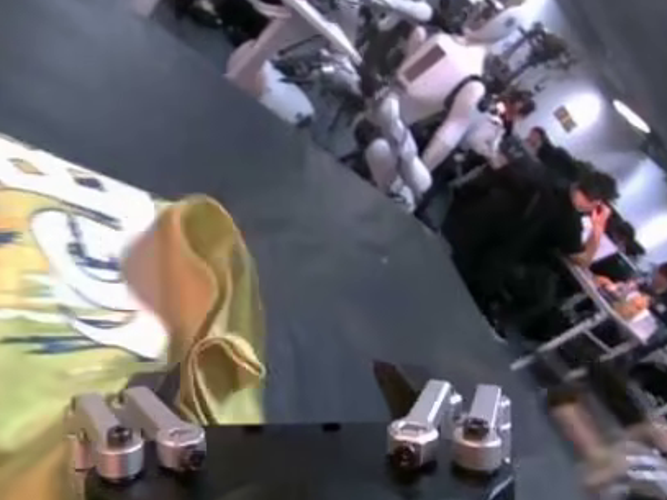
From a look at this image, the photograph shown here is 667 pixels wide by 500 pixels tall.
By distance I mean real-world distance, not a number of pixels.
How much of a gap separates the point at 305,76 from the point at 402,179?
609 mm

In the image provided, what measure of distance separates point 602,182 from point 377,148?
160.2 cm

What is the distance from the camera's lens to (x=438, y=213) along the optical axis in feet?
11.994

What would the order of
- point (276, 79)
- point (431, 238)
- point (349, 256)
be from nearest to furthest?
1. point (349, 256)
2. point (431, 238)
3. point (276, 79)

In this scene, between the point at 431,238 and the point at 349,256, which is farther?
the point at 431,238

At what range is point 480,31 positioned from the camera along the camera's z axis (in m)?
2.012

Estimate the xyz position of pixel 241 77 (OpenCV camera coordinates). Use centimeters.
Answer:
(-27.0, -50.0, 154.2)

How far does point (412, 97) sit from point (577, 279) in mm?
1722

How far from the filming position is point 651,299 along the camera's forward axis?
344.3 centimetres

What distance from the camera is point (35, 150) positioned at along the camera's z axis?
28.3 centimetres

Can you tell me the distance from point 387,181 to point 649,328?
6.799 ft

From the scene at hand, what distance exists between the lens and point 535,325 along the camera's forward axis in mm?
3429

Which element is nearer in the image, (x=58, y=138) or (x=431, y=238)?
(x=58, y=138)

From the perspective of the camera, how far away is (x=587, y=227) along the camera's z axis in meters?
3.087

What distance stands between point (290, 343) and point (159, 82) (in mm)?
259

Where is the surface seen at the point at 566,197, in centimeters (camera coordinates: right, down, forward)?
(120.8, -27.6, 301.7)

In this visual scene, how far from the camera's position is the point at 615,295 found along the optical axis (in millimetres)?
3286

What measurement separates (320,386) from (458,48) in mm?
1917

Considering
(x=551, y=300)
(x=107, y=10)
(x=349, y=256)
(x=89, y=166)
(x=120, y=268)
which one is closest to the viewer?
(x=120, y=268)

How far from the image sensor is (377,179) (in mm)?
2197

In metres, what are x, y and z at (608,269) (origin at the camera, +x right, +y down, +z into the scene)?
(1.628, 0.117, 3.464)

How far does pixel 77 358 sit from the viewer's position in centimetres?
23.5
